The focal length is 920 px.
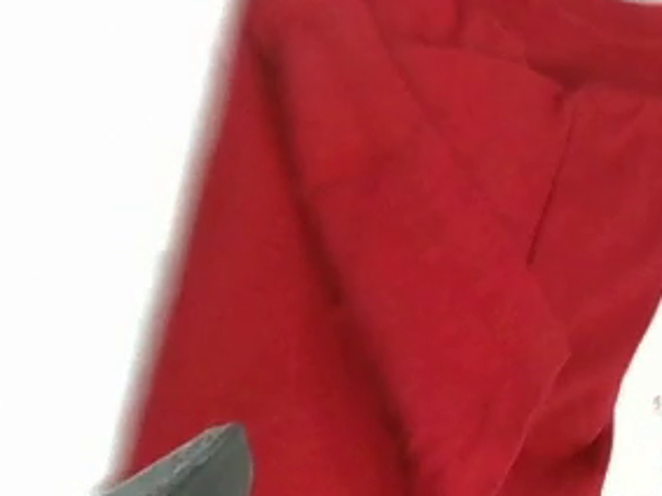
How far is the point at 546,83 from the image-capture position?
38.2cm

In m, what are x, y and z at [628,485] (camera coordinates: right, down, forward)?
(0.142, 0.114, 0.419)

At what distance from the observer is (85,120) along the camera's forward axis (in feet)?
1.06

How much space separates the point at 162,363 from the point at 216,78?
103mm

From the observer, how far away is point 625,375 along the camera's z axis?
1.371 ft

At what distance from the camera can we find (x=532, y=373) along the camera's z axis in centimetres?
35.7

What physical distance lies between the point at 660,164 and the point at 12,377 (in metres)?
0.29

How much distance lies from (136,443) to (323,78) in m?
0.14

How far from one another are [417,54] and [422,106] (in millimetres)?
20

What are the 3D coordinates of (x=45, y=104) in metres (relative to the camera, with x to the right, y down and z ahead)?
(-0.092, -0.046, 0.319)

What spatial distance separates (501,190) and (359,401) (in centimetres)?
10.2

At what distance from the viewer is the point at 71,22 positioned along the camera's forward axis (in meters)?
0.32

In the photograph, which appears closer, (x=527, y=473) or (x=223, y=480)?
(x=223, y=480)

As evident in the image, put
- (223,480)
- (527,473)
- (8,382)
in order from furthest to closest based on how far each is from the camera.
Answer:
(527,473), (8,382), (223,480)

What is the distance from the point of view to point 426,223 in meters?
0.35

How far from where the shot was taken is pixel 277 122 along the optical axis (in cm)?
33.9

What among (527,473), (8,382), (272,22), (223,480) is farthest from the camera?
(527,473)

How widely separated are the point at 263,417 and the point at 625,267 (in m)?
0.18

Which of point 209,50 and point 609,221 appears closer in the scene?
point 209,50

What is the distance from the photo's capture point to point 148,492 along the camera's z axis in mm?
112

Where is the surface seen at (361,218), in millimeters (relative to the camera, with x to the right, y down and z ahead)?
(12, -10, 340)

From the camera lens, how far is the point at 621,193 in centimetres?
40.3

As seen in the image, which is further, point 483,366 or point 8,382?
point 483,366
